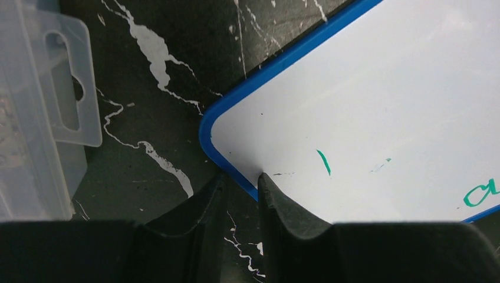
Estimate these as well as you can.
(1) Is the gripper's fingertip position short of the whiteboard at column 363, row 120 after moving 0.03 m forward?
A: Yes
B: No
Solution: B
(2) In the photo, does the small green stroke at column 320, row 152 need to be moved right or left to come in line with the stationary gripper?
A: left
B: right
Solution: A
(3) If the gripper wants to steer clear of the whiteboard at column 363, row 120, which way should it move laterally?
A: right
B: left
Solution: B
